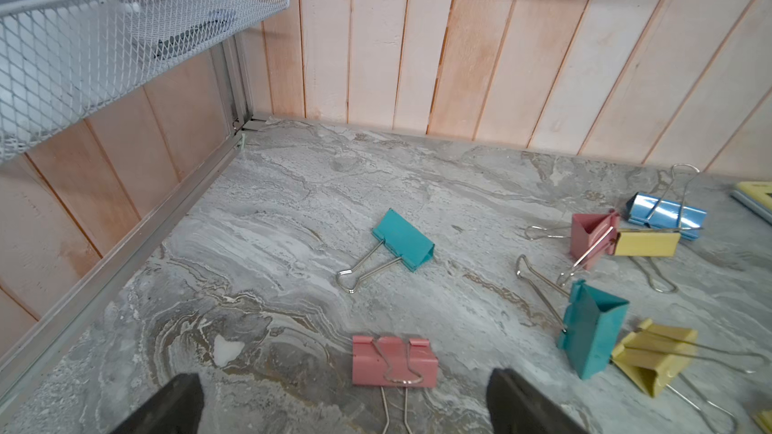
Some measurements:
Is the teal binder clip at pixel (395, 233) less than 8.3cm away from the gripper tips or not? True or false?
false
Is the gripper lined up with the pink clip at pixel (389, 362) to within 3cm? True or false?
false
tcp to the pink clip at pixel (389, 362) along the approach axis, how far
approximately 6.3cm
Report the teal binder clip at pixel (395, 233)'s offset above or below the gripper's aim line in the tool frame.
down 4.8cm
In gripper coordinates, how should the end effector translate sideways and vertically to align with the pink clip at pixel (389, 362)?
right 2.7cm; down 7.2cm
